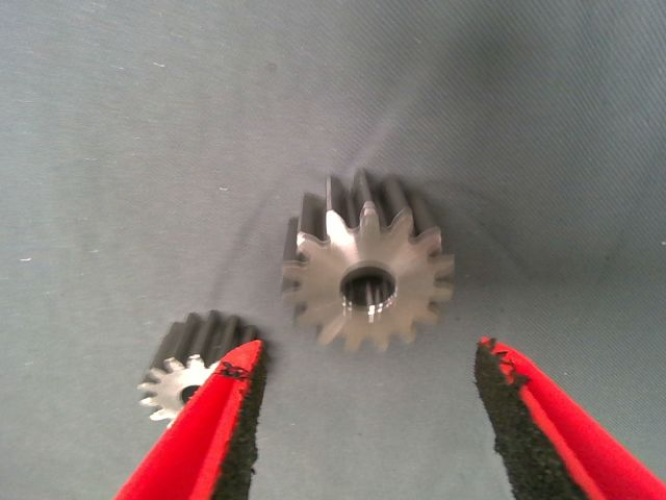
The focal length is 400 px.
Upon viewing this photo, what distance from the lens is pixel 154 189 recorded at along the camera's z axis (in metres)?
0.128

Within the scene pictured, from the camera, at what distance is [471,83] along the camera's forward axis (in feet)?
0.389

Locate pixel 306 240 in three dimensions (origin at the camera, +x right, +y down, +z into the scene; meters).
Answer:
(-0.009, -0.001, 0.106)

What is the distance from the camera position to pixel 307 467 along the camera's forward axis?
0.652 feet

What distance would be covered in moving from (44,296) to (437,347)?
0.152 meters

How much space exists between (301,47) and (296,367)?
12.1 centimetres

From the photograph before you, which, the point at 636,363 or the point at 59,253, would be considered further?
the point at 636,363

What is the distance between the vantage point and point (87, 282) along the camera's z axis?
5.66 inches

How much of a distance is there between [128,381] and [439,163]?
0.501ft

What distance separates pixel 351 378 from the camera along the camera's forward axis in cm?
17.1

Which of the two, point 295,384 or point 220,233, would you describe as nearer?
point 220,233

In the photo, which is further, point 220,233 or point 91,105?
point 220,233

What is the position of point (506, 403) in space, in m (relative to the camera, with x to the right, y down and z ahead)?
(0.032, 0.031, 0.077)

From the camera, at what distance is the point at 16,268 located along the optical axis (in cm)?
14.0

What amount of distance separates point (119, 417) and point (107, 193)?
10.8cm

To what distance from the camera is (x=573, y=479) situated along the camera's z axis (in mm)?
59

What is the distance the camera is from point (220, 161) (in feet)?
0.411
